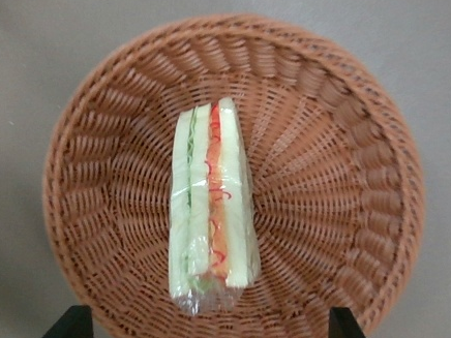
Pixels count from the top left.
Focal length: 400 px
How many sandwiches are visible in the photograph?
One sandwich.

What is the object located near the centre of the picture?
It is a sandwich in clear plastic wrapping.

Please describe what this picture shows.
The picture shows a plastic-wrapped sandwich with green and orange-red fillings lying in a round brown woven basket on a grey surface, with dark gripper tips visible at the bottom edge.

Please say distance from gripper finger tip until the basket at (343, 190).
~20.5 cm

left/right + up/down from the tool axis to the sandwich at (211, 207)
Left: 0.8 cm and up: 2.2 cm

